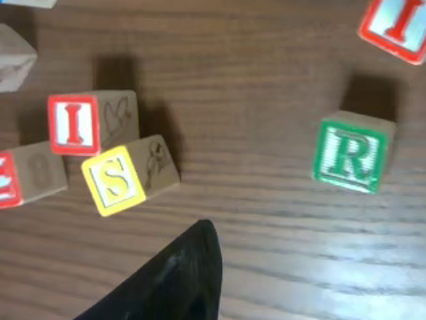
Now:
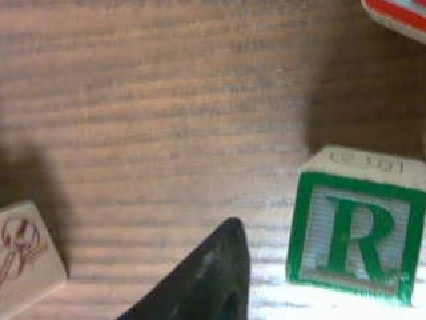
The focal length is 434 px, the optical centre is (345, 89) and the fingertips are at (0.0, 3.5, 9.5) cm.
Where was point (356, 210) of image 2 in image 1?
[350, 142]
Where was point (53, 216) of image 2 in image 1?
[173, 144]
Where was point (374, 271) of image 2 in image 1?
[358, 173]
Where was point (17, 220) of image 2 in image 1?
[155, 143]
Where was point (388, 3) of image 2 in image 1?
[372, 33]
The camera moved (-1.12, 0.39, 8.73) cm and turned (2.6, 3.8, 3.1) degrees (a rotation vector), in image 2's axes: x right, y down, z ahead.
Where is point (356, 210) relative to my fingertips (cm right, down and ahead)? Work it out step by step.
Match in image 1: (350, 142)
Lens distortion: small
Without the rotation = (350, 142) rotated by (-2.6, -3.8, -3.1) degrees = (325, 163)
Parallax in y = 163 - 210 = -47 px
Pixels from centre = 163 - 89 = 74 px
Depth = (focal length * move down - pixels from centre * move ahead) / parallax = (434 * 0.39 - 74 * 8.73) / (-47) = (169.26 - 646.02) / (-47) = -476.76 / (-47) = 10.1 cm
Right of the camera = (x - centre x) * depth / focal length = (356 - 345) * 10.1 / 434 = 0.3 cm
Down from the camera = (y - centre y) * depth / focal length = (210 - 89) * 10.1 / 434 = 2.8 cm
Offset = (right, down, depth) - fingertips = (0.3, 2.8, 10.1) - (0.0, 3.5, 9.5) = (0.3, -0.7, 0.6) cm
Between the fingers? maybe
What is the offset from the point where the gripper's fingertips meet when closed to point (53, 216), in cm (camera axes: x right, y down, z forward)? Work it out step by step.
Match in image 1: (173, 144)
Lens distortion: small
Without the rotation = (173, 144) rotated by (-2.6, -3.8, -3.1) degrees = (141, 176)
Parallax in x = 141 - 53 = 88 px
Pixels from centre = 141 - 345 = -204 px
Depth = (focal length * move right - pixels from centre * move ahead) / parallax = (434 * (-1.12) - (-204) * 8.73) / 88 = (-486.08 - (-1780.92)) / 88 = 1294.84 / 88 = 14.7 cm
Right of the camera = (x - centre x) * depth / focal length = (53 - 345) * 14.7 / 434 = -9.9 cm
Down from the camera = (y - centre y) * depth / focal length = (216 - 89) * 14.7 / 434 = 4.3 cm
Offset = (right, down, depth) - fingertips = (-9.9, 4.3, 14.7) - (0.0, 3.5, 9.5) = (-9.9, 0.8, 5.2) cm
Between the fingers? no
